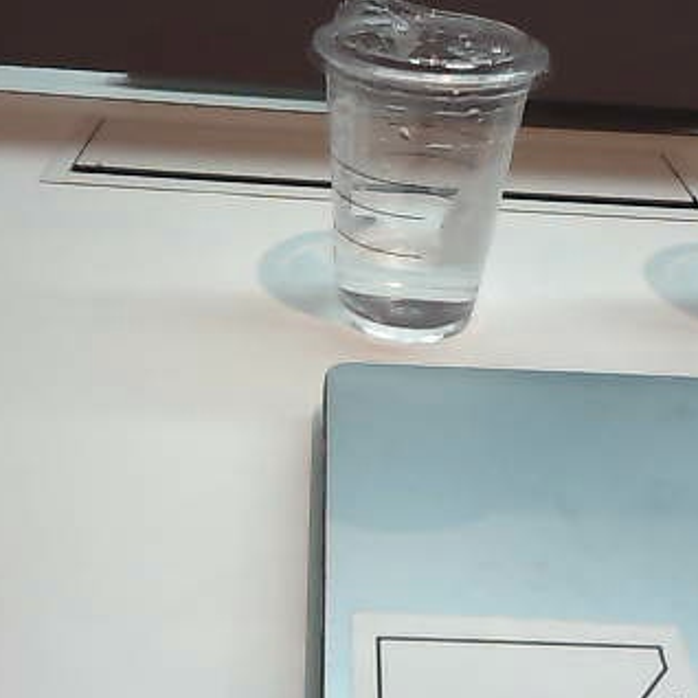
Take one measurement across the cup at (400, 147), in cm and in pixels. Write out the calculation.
Real span ~ 13.5 cm
Endpoints: (349, 317), (442, 12)
Span in the image = sqrt((442 - 349)**2 + (317 - 12)**2) = 319 px
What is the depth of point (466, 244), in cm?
42.3
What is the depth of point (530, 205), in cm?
58.9
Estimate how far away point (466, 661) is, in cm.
26.5
